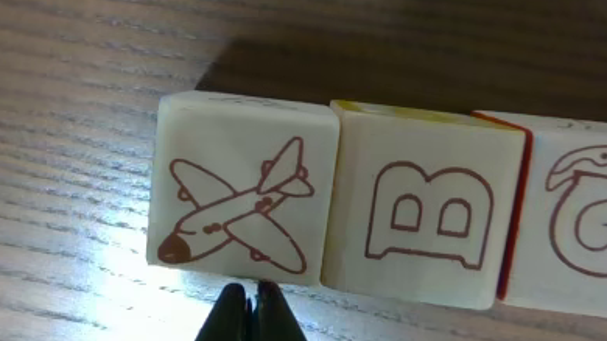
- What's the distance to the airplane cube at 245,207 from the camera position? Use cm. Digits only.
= 8.3
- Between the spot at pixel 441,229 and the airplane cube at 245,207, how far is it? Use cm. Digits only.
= 3.2
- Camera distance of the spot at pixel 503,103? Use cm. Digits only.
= 11.1
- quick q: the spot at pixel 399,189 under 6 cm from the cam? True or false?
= False.
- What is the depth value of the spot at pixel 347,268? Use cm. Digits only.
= 8.6
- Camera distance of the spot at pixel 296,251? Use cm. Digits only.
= 8.5
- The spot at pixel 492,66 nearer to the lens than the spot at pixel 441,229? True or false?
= False.
